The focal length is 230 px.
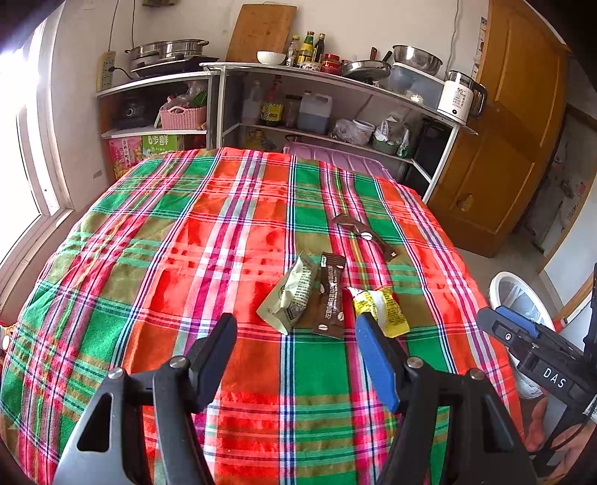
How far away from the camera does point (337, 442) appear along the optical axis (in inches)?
4.67

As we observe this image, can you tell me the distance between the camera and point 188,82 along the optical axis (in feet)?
2.315

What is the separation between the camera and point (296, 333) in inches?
7.05

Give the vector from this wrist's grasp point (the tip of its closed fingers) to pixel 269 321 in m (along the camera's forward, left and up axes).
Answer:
(0.049, 0.020, -0.017)

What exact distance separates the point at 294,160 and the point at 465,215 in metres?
1.259

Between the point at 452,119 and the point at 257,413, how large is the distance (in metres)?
1.093

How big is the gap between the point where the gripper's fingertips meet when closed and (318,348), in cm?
6.0

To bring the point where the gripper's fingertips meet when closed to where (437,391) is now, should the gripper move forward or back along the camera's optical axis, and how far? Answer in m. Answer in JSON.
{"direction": "back", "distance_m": 0.074}

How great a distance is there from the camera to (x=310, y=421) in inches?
5.08

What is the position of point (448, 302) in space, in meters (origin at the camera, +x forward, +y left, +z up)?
(0.225, -0.182, -0.054)

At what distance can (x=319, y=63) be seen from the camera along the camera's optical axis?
86.7cm

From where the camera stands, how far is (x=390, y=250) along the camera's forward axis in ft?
0.894

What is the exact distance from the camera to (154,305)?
0.553 feet

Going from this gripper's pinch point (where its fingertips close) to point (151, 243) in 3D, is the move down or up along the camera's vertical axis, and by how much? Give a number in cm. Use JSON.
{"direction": "up", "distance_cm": 4.9}

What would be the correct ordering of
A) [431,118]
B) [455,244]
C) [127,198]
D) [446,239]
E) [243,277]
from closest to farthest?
[243,277]
[127,198]
[446,239]
[431,118]
[455,244]

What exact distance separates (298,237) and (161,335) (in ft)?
0.590

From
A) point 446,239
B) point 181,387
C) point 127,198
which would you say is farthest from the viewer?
point 446,239

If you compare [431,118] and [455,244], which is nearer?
[431,118]

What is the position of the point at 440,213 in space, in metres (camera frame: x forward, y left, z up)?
(1.128, -0.842, 0.248)

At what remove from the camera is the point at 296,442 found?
0.117 metres

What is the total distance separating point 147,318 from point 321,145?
3.933 ft

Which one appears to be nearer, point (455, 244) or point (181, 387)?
point (181, 387)

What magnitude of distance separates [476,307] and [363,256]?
0.574 ft

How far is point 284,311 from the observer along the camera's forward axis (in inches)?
6.81

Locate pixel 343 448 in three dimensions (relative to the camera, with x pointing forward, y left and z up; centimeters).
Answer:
(11.5, -3.3, -13.3)

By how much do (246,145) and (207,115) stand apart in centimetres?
43.1

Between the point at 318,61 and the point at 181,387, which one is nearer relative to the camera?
the point at 181,387
